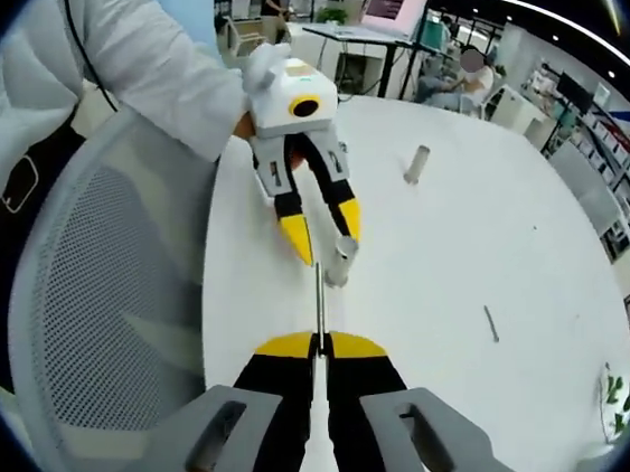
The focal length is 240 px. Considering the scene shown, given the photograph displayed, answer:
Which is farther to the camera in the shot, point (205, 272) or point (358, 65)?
point (358, 65)

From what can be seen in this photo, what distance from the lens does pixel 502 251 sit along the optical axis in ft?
0.949

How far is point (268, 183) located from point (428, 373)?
242 mm

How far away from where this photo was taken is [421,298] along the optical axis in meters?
0.240

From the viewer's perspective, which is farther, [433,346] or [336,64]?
[336,64]

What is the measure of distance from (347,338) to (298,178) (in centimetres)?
26.6

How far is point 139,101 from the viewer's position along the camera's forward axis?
0.581ft

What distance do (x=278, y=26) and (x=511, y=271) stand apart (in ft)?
12.069

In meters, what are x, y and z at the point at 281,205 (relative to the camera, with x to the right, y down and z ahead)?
(-0.029, -0.027, 0.204)

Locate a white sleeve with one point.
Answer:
(156, 57)

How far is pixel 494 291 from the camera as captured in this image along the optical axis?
248 millimetres

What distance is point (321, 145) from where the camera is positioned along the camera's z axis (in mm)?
222

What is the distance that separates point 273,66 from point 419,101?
230.6 cm

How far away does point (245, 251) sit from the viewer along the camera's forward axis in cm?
25.5

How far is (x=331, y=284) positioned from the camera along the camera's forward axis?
24.1cm

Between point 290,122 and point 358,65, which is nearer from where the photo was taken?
point 290,122

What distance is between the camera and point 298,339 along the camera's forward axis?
97 mm

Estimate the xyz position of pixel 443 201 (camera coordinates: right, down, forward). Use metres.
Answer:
(0.205, -0.053, 0.335)
